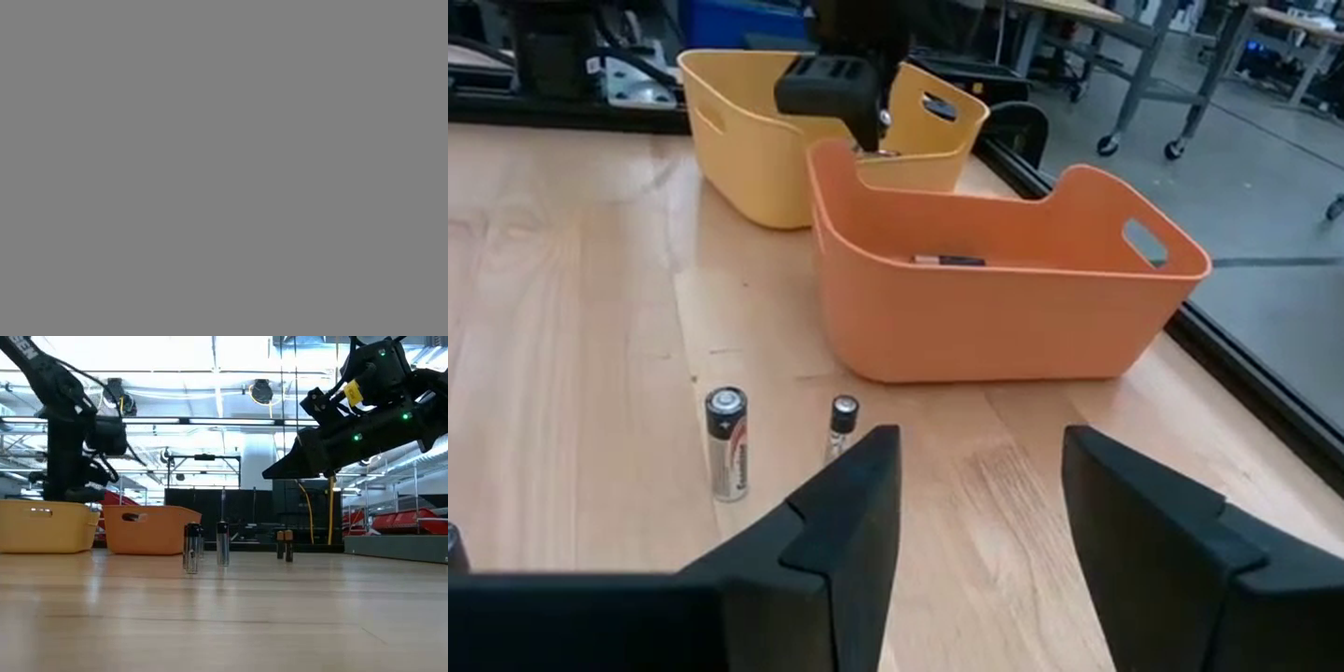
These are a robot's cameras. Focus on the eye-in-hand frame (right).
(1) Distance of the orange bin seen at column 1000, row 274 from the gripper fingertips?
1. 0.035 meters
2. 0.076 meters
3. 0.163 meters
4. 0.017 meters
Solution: 3
